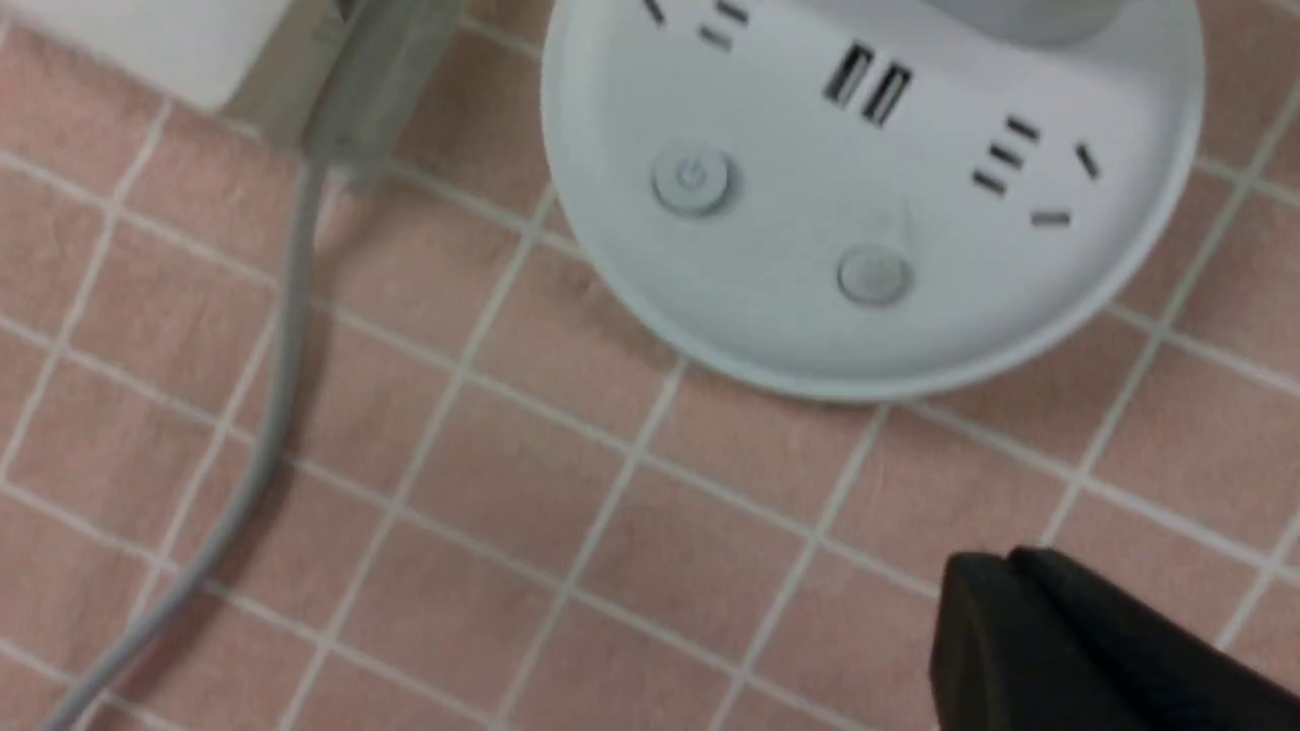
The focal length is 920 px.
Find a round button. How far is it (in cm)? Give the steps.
Location: (693, 169)
Edge pixels: (652, 179), (728, 179)
Span in pixels = 728 - 652 = 76 px
Real span ~ 1.5 cm
Depth = focal length * real span / span in pixels = 920 * 1.5 / 76 = 18.2 cm
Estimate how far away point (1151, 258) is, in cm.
21.0
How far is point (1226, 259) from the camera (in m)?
0.209
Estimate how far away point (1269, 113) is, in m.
0.207
